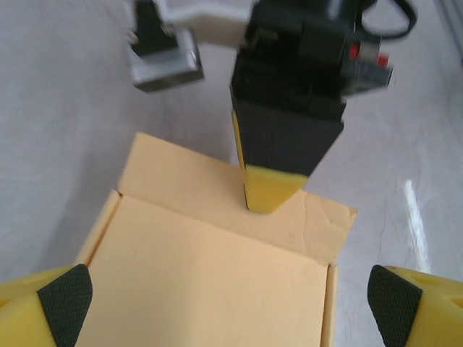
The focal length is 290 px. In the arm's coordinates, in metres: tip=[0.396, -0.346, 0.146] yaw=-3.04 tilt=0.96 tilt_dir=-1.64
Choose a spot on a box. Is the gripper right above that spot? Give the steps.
Box: at (192, 269)
Spot straight below the gripper: (197, 299)
Gap right in the image ≈ -0.004 m
Gap up in the image ≈ 0.017 m
Image right, in the arm's axes = (cos(yaw), sin(yaw)) = (cos(-3.04), sin(-3.04)) = (-0.995, -0.101)
Image up, in the arm's axes = (-sin(yaw), cos(yaw)) = (0.101, -0.995)
Move = gap right × image right + gap up × image up = -0.004 × (-0.995, -0.101) + 0.017 × (0.101, -0.995) = (0.006, -0.017) m
Goal = tip + move = (0.396, -0.346) + (0.006, -0.017) = (0.402, -0.363) m
Distance to move = √(0.006² + (-0.017)²) = 0.018 m
Lined up (within 0.02 m)? 0.018 < 0.02, so yes
